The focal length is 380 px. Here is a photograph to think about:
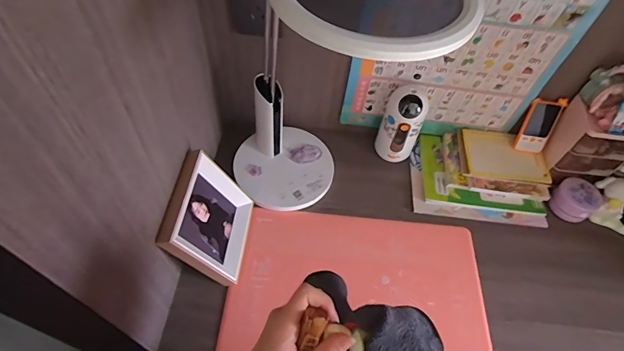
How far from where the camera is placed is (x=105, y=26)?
14.80 inches

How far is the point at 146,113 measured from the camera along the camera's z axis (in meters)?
0.48

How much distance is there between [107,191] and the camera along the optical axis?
0.40 m

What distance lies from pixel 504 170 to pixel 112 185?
72.6 cm

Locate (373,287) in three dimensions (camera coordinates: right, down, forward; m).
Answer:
(0.114, 0.206, 0.698)

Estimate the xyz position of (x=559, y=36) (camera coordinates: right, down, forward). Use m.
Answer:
(0.428, -0.241, 0.657)

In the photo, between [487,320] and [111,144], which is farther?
[487,320]

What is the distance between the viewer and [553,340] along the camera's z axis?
656 mm

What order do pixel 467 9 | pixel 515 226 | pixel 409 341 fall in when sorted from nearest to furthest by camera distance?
pixel 409 341 → pixel 467 9 → pixel 515 226

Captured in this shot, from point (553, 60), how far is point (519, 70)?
56mm

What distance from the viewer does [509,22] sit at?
64.6cm

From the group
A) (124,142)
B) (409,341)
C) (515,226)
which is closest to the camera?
(409,341)

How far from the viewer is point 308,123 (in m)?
0.88

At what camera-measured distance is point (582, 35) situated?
0.65 m

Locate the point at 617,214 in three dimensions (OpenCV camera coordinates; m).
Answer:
(0.624, 0.079, 0.776)

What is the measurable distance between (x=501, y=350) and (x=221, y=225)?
0.53m

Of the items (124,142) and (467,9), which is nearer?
(467,9)

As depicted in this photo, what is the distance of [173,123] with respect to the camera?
56.9 centimetres

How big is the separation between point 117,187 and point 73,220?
2.91 inches

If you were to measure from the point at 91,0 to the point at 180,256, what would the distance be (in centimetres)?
36.7

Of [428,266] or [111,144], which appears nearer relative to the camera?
[111,144]

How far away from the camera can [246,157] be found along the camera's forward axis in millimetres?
815

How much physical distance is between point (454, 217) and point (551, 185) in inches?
9.10
